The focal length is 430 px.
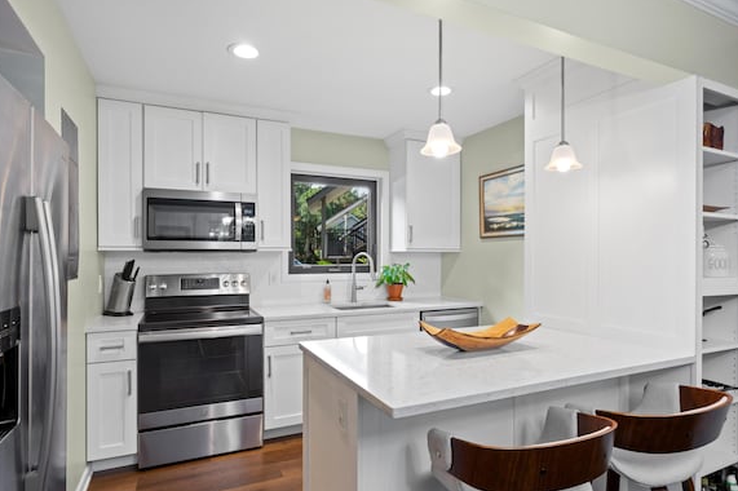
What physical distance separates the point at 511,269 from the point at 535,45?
7.04ft

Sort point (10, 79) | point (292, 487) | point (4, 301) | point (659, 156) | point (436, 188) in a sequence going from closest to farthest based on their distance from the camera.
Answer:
point (4, 301) → point (10, 79) → point (659, 156) → point (292, 487) → point (436, 188)

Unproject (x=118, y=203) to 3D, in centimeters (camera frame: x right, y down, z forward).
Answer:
(-170, -28, 291)

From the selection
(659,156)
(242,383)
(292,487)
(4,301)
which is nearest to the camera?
(4,301)

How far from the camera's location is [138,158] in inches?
116

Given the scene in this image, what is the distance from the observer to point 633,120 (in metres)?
2.15

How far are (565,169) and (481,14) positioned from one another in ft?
3.03

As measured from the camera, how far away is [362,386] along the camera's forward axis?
1.35 metres

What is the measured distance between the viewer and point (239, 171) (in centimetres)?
326

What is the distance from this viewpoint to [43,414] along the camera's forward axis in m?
1.04

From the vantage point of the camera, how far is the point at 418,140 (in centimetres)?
393

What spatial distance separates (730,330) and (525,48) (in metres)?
1.79

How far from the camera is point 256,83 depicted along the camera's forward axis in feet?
9.29

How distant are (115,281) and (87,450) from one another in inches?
41.6

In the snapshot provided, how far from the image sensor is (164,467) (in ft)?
8.86

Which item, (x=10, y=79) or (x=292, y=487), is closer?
(x=10, y=79)

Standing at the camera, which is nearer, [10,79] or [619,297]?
[10,79]

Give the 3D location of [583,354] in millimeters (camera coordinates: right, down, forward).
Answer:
(888, 453, 1802)

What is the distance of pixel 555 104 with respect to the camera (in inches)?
99.7

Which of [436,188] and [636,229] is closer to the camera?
[636,229]

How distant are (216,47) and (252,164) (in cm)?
107

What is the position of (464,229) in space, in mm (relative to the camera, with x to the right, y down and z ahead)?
(901, -150, 4105)

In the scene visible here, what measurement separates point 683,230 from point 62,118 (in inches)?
113
